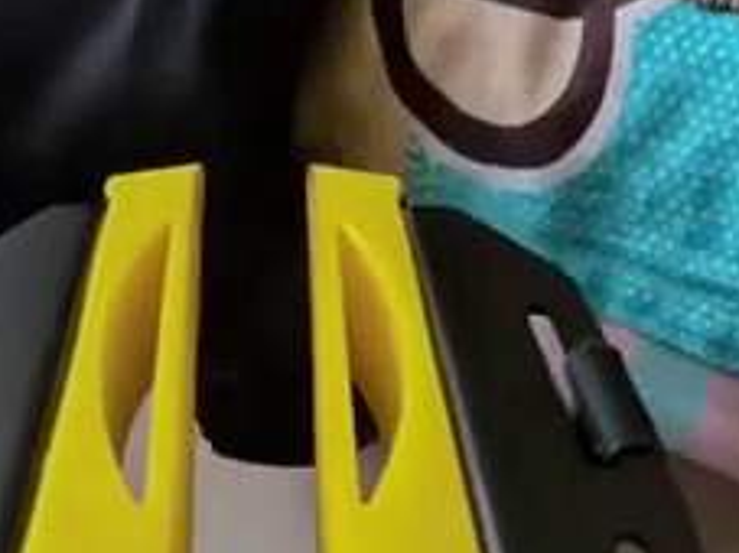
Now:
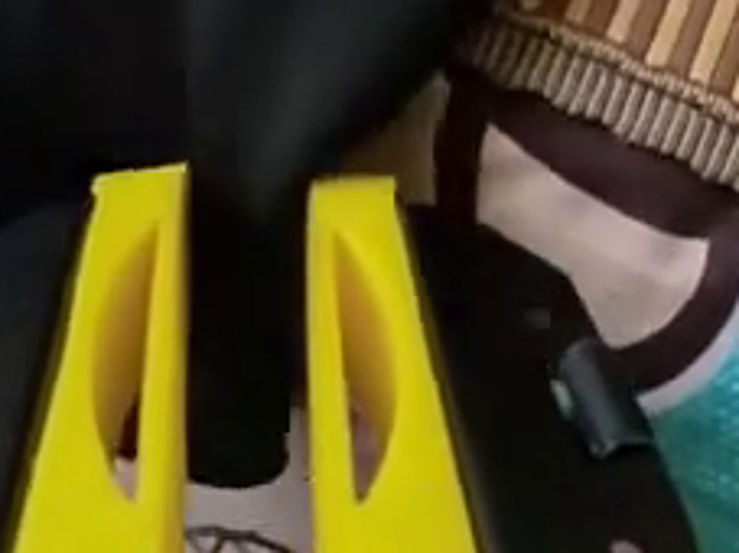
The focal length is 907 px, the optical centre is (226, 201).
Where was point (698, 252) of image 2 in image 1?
[573, 30]
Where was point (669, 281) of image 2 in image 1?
[554, 60]
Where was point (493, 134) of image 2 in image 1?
out of view
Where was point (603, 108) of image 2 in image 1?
out of view
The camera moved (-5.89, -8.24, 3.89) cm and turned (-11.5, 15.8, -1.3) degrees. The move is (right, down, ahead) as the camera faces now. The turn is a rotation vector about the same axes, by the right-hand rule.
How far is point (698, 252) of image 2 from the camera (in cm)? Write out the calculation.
Match in image 1: (573, 30)
Lens distortion: too large to triangulate
Depth by eye: about 14.6 cm
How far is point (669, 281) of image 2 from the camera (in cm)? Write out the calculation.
Match in image 1: (554, 60)
Lens distortion: too large to triangulate
Depth by eye: about 14.8 cm
